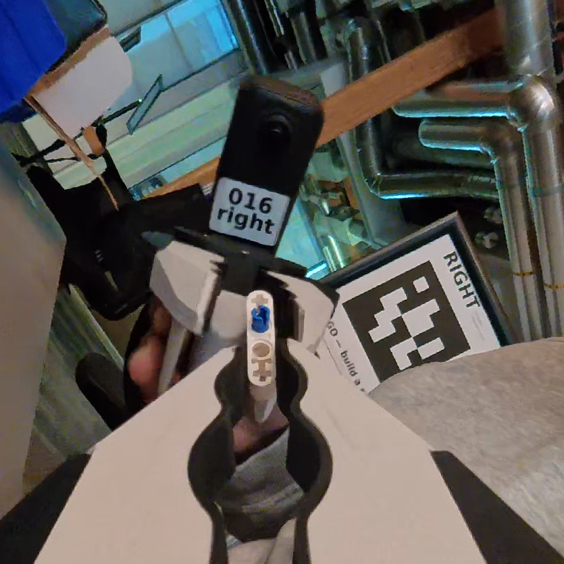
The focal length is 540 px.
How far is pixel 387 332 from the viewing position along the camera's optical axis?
2.748ft

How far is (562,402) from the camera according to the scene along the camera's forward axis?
11.35 inches

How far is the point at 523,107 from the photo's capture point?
8.826 feet

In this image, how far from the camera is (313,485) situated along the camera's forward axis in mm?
93

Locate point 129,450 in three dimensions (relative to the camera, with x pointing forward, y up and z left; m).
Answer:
(0.090, -0.031, 0.027)

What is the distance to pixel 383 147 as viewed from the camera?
4254 millimetres

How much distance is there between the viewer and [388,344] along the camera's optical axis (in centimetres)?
83.4

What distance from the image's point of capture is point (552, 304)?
292.2 centimetres

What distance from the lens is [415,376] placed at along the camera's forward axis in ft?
1.142

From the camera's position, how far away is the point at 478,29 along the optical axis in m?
3.142

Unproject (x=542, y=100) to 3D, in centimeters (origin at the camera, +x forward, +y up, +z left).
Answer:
(265.3, 72.5, -113.6)
